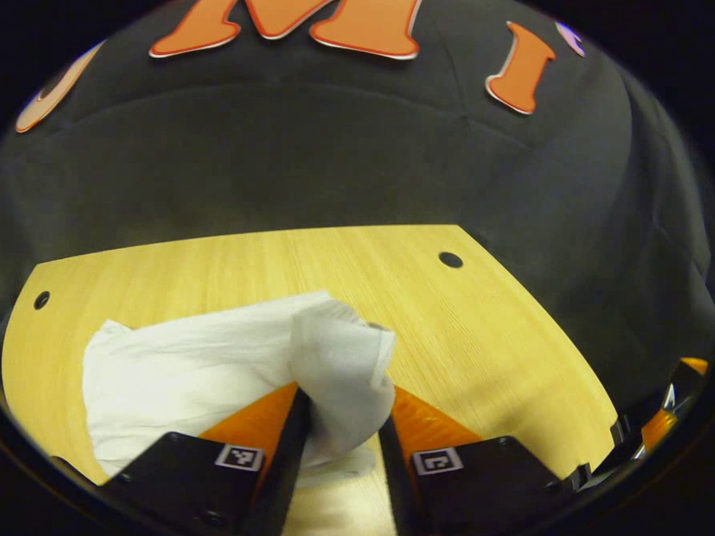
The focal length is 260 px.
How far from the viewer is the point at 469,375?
24.5cm

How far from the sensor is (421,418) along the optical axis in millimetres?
96

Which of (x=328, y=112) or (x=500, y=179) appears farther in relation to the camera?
(x=500, y=179)

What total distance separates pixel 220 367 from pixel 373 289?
216 mm

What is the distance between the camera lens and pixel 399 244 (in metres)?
0.436

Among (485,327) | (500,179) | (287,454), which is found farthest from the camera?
(500,179)

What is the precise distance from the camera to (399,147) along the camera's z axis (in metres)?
0.359

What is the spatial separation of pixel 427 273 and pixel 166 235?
0.426m

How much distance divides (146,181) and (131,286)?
17.6 centimetres

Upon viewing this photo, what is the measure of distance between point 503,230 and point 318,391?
607 mm

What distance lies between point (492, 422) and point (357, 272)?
0.281m

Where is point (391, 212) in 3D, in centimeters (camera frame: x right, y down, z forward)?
(6.5, -11.9, 46.4)

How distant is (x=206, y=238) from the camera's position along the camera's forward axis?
37.1cm

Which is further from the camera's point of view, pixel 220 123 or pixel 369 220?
pixel 369 220

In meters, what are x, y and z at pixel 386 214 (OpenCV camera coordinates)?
(0.054, -0.113, 0.463)

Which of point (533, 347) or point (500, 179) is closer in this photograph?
point (533, 347)

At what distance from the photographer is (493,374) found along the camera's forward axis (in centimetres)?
24.8

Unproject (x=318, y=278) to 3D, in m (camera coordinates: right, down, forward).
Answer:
(-0.053, 0.016, 0.340)

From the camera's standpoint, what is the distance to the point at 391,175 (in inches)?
15.76

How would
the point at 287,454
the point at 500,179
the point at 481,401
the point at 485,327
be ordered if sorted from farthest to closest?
the point at 500,179 > the point at 485,327 > the point at 481,401 > the point at 287,454

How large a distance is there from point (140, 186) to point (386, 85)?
1.268 ft

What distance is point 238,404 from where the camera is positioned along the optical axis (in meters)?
0.164

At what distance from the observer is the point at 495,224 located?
54.2 centimetres
